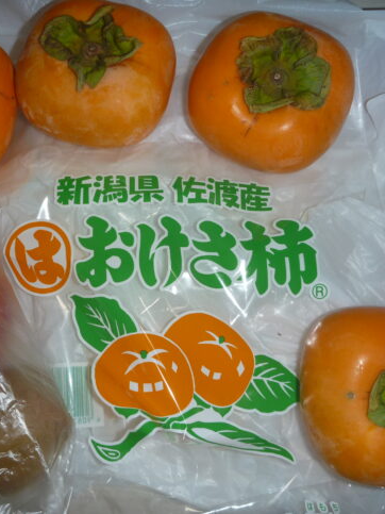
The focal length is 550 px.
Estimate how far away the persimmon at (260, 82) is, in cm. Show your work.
Opposite edges: (186, 89), (355, 89)
Actual size ~ 8.3 cm
Apparent size = 355 - 186 = 169 px
Distance from the camera = focal length * actual size / apparent size = 550 * 8.3 / 169 = 27.0 cm
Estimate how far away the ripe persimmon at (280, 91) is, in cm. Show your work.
Opposite edges: (186, 89), (355, 89)
Actual size ~ 8.3 cm
Apparent size = 355 - 186 = 169 px
Distance from the camera = focal length * actual size / apparent size = 550 * 8.3 / 169 = 27.0 cm
